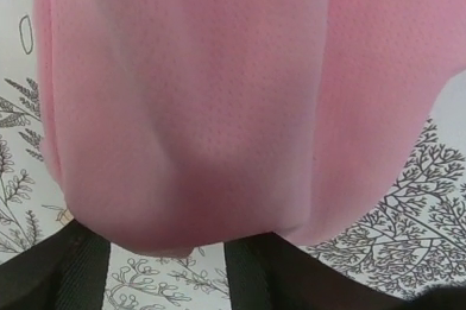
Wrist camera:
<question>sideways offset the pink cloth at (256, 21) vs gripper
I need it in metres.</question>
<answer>right 0.018</answer>
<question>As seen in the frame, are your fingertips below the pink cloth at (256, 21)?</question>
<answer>yes</answer>
